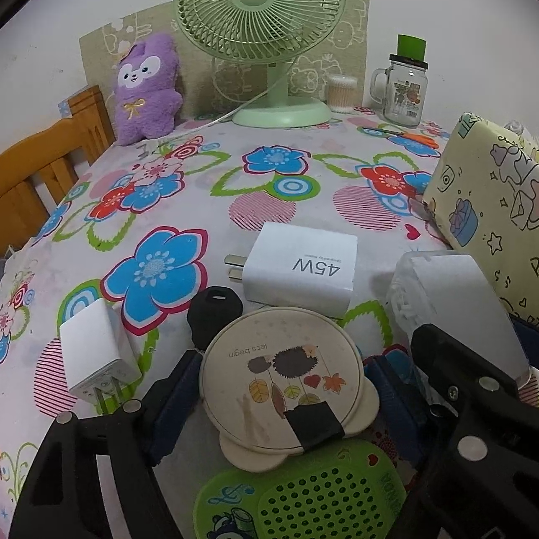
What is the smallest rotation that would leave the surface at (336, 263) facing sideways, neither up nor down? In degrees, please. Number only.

89

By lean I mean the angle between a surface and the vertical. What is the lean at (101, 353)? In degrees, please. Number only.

88

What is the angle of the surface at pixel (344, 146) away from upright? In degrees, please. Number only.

90

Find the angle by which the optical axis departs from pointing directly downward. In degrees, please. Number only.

41

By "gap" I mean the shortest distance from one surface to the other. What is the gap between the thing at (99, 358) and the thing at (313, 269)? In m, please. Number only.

0.07

